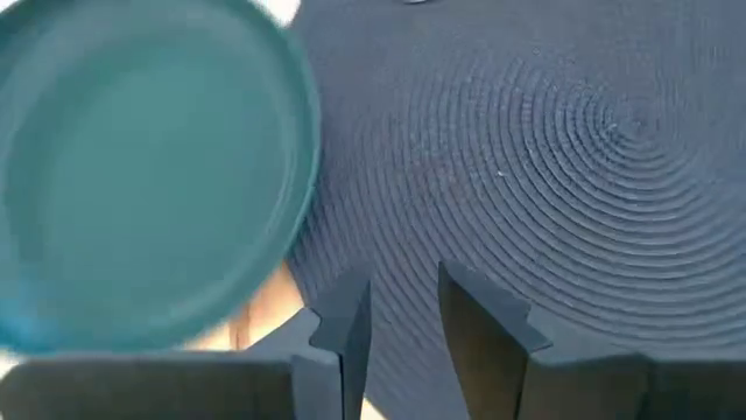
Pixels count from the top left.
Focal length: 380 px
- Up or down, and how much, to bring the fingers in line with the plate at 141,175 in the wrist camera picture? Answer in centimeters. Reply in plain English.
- Target offset 0.6 cm up.
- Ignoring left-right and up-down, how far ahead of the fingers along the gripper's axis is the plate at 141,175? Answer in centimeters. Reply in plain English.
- Approx. 9.7 cm.
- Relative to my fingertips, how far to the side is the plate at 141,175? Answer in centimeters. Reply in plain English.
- From here, 13.6 cm left.
